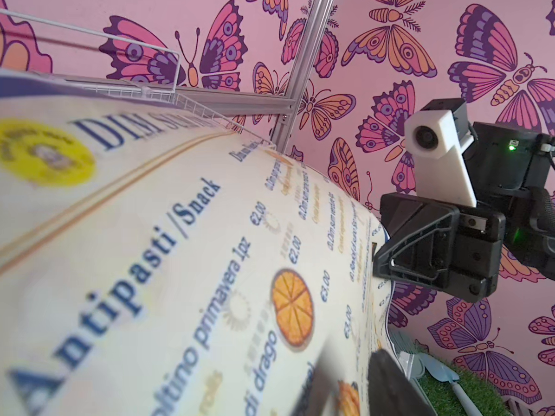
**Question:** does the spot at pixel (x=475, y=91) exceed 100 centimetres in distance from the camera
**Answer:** no

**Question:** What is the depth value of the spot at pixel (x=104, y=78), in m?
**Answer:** 0.342 metres

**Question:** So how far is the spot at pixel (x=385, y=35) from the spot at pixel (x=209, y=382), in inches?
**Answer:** 28.6 inches

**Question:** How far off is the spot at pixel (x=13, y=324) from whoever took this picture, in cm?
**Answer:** 5.0 centimetres

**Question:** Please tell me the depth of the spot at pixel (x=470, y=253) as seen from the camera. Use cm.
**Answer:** 24.5 centimetres

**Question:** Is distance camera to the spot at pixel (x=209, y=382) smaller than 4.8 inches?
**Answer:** yes

